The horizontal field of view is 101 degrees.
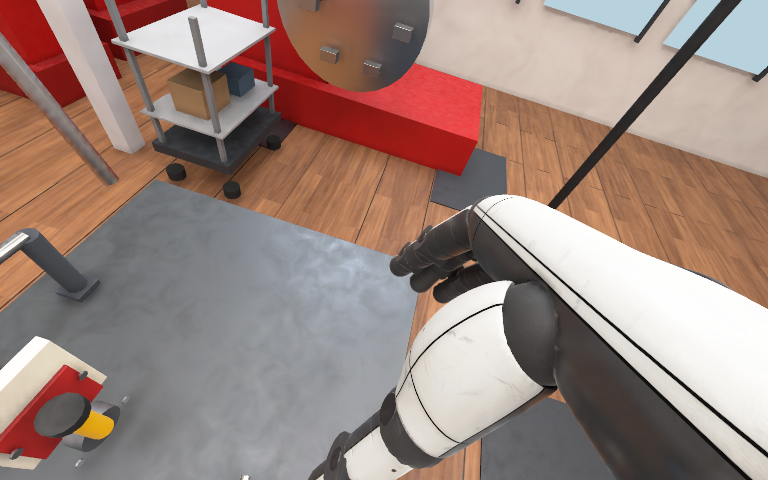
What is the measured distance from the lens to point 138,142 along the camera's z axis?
2059 mm

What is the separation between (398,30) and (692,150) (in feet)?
14.50

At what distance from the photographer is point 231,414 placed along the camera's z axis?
1.900 feet

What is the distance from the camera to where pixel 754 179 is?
3774 millimetres

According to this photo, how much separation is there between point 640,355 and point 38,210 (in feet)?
8.10

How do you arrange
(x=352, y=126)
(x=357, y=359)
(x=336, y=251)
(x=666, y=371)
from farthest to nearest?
1. (x=352, y=126)
2. (x=336, y=251)
3. (x=357, y=359)
4. (x=666, y=371)

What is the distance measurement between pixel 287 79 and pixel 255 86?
43.7cm

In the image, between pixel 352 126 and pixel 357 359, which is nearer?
pixel 357 359

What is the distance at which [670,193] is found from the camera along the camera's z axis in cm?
315.4

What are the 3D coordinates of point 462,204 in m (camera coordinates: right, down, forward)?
(0.588, -0.266, 2.382)

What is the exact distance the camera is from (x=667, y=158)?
11.957 feet

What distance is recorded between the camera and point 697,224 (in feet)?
9.51

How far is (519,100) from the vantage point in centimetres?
381.1

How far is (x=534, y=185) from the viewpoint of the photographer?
2.75 meters

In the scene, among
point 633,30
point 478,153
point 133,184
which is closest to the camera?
point 133,184

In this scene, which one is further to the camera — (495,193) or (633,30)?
(633,30)

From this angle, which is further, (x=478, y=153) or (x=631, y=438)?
(x=478, y=153)

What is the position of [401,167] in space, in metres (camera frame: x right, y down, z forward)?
(0.139, -0.577, 2.531)

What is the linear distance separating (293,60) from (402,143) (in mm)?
998

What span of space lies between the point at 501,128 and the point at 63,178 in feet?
11.38

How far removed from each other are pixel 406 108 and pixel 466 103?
0.60 meters

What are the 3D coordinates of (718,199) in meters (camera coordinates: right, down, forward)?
(3.447, -0.417, 3.280)

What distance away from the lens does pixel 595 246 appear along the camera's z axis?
0.09 meters
